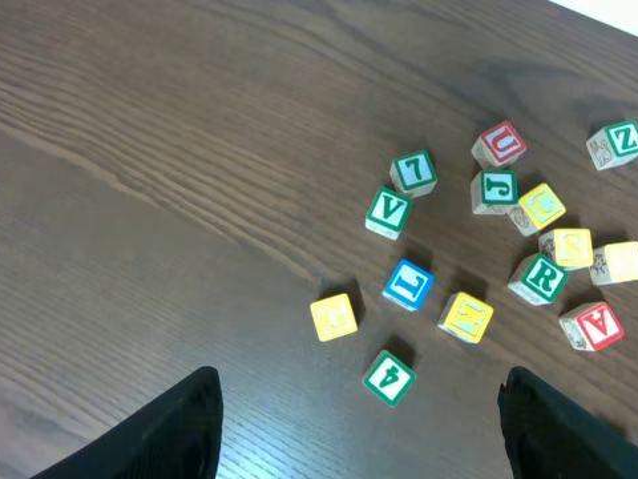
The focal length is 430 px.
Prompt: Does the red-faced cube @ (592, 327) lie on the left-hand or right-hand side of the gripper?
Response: Right

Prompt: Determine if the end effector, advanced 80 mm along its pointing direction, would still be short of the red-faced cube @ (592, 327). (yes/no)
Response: Yes

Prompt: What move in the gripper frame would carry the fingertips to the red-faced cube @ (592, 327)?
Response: 18.1 cm to the right, 13.5 cm down and 19.8 cm forward

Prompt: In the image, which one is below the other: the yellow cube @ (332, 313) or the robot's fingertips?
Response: The robot's fingertips

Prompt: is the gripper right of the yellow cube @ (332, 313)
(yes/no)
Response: Yes

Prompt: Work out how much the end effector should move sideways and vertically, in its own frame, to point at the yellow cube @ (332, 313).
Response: 1.9 cm to the left and 12.4 cm down

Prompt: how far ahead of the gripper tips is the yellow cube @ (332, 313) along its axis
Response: ~20.2 cm

